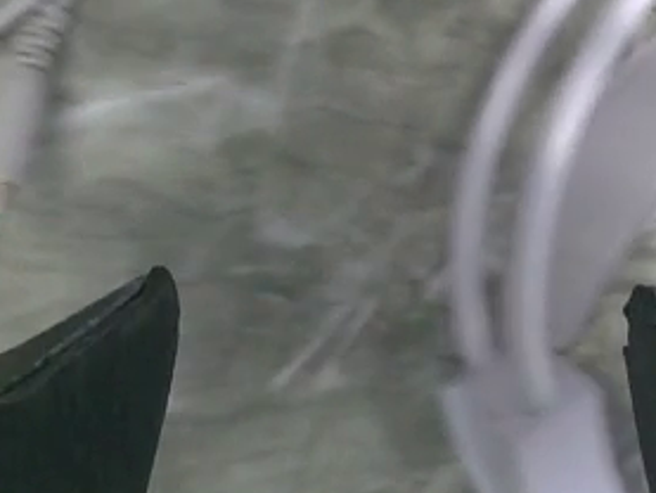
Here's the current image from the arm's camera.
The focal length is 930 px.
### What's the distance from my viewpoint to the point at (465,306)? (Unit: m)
0.216 m

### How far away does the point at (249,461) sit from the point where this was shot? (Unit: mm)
218 mm

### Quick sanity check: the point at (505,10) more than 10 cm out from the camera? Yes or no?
yes

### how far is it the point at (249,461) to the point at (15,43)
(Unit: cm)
10.4 cm

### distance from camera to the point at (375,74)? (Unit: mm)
195 mm

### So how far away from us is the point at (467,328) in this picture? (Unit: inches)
8.6 in

